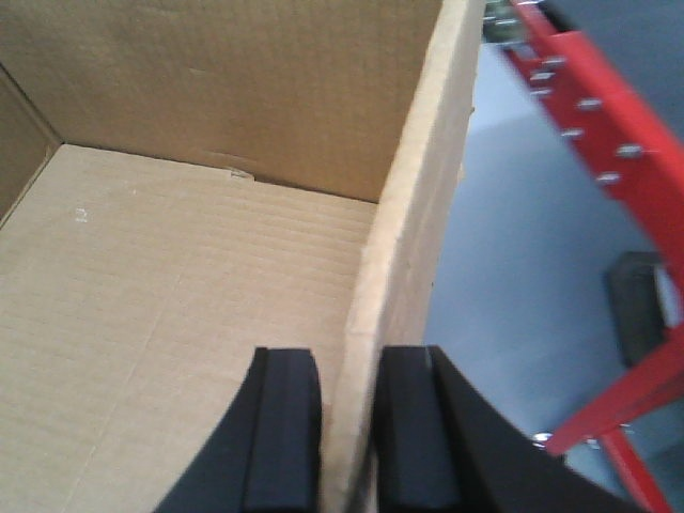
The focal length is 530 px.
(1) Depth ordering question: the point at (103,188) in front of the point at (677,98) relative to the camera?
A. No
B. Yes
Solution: B
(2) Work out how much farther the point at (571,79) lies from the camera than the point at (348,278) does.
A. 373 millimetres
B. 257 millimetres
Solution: B
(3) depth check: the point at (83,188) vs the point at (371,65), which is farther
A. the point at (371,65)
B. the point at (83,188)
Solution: B
